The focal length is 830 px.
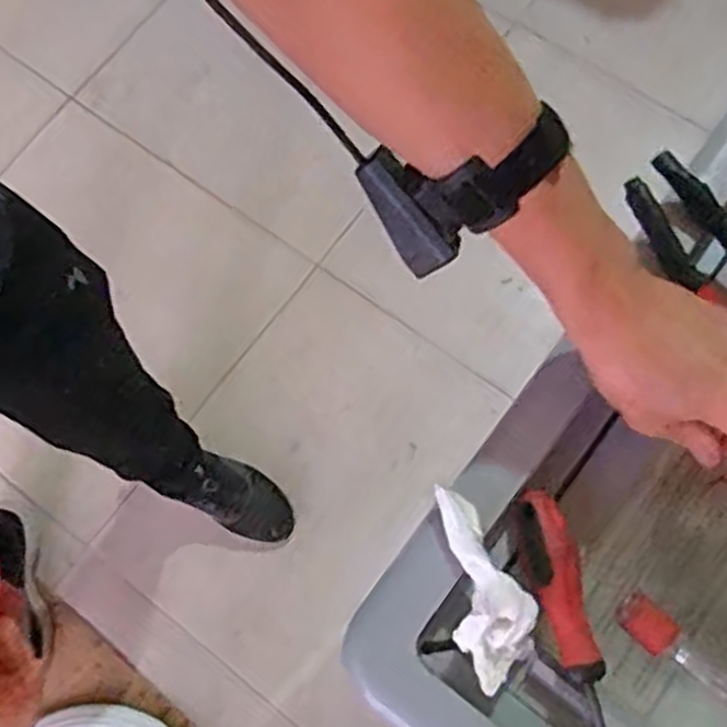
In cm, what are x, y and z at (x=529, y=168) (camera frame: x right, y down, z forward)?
(8.0, -9.4, 40.0)

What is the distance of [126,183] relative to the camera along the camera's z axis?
1510 millimetres

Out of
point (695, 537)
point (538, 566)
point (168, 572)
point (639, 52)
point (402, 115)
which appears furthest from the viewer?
point (639, 52)

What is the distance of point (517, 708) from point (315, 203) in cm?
111.5

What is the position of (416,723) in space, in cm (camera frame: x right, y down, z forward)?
(2.9, 19.7, 45.2)

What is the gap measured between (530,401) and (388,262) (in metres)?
0.922

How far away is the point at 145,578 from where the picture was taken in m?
1.256

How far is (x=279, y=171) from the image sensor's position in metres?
1.484

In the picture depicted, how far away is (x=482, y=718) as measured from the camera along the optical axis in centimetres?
44.3

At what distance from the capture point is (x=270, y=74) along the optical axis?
4.871ft

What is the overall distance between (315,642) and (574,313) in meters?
0.940

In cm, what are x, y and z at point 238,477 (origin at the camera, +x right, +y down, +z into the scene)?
(-18.9, 17.4, 126.2)

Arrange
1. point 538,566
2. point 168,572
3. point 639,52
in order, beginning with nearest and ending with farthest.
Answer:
point 538,566 → point 168,572 → point 639,52

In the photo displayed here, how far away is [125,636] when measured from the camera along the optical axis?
1230 millimetres

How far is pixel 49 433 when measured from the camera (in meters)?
0.889

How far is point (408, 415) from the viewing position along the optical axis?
53.28 inches

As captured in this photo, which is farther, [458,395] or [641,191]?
[458,395]

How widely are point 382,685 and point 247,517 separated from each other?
2.641 ft

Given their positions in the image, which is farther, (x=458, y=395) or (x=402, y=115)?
(x=458, y=395)

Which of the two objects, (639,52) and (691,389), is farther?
(639,52)

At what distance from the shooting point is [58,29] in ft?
5.108

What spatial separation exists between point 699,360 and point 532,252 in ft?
0.340

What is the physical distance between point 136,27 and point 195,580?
38.93 inches
